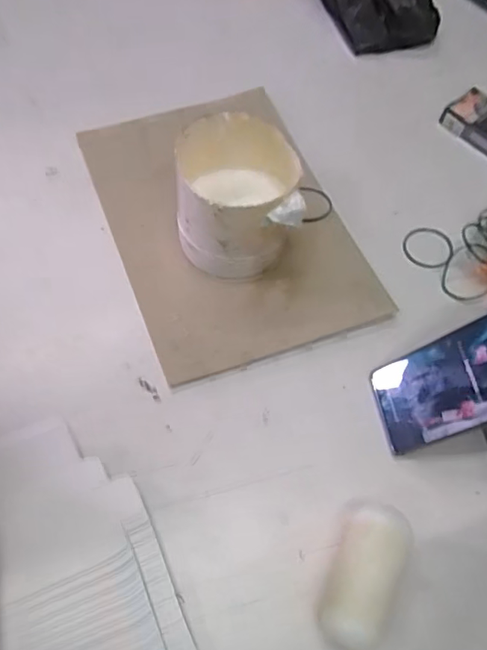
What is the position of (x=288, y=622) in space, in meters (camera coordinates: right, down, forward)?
(0.032, 0.210, 0.301)

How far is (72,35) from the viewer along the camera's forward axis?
672 millimetres

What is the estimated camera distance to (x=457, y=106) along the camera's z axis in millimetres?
596

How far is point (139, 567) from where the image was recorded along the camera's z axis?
295 millimetres

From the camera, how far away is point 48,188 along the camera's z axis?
1.742 ft

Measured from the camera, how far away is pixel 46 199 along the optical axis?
52.4 cm

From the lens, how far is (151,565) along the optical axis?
299 mm

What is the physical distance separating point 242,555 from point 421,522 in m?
0.14

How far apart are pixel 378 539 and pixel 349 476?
68 millimetres

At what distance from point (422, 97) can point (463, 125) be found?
0.203 ft

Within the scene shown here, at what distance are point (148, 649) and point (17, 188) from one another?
464 mm

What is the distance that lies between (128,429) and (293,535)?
154 millimetres

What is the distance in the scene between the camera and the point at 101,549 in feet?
0.98

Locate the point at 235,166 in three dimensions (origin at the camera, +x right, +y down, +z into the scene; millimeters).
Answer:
(-13, -126, 479)

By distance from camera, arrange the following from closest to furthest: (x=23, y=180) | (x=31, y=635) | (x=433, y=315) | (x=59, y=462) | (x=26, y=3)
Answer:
(x=31, y=635), (x=59, y=462), (x=433, y=315), (x=23, y=180), (x=26, y=3)

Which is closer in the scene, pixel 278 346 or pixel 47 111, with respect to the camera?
pixel 278 346

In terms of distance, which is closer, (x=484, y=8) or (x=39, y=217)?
(x=39, y=217)

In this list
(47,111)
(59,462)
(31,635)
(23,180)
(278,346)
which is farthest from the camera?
(47,111)

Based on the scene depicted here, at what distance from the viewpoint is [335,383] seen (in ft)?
1.36

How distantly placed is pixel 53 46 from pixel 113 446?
0.53 metres

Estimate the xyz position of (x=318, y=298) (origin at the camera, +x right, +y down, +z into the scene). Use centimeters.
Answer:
(6.1, -1.2, 45.6)

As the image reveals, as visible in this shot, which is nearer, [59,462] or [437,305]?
[59,462]

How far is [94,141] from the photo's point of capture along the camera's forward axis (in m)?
0.55
